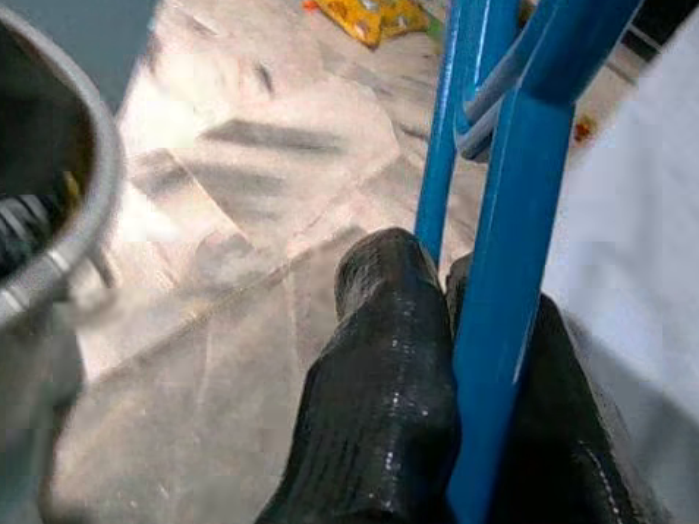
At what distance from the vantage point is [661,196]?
297 mm

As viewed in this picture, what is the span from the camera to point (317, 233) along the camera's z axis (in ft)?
3.869

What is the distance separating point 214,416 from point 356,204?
0.578 metres

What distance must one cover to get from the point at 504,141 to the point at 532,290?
0.016 meters

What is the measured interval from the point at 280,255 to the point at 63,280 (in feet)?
2.725

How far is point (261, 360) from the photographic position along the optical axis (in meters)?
0.961

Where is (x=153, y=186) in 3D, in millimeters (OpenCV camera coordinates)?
(-356, -136, 1090)

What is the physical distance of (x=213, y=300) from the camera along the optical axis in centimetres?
100.0

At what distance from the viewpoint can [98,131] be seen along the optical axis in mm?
339

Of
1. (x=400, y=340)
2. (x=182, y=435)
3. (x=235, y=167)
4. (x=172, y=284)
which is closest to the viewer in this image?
(x=400, y=340)

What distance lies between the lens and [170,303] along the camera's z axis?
0.965 m

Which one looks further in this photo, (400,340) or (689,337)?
(689,337)

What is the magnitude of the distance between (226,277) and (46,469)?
0.403 meters

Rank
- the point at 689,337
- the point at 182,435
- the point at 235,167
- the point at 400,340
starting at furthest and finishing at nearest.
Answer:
the point at 235,167
the point at 182,435
the point at 689,337
the point at 400,340

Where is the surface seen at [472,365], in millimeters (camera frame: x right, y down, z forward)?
(13, 11, 61)

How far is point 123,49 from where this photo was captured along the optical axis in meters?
0.479

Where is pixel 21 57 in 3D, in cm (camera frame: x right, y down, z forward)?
(-17.3, -10.8, 31.8)

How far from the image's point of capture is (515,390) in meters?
0.062

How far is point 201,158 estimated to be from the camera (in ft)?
3.877

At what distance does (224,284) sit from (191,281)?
5.6 centimetres

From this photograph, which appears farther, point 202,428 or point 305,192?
point 305,192

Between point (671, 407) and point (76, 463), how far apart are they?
76.2 cm

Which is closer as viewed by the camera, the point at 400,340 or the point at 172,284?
the point at 400,340
